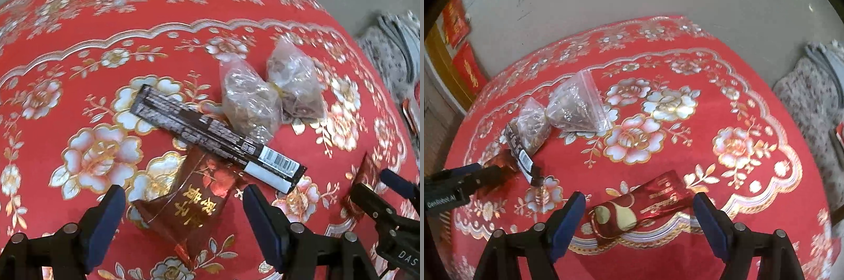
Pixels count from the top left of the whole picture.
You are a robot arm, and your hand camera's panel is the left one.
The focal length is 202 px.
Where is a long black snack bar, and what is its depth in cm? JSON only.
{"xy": [213, 136], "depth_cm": 14.2}
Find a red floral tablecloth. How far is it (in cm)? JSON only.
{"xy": [30, 149], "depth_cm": 13.8}
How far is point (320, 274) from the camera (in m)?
0.114
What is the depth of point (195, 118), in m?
0.145
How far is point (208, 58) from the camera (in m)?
0.194
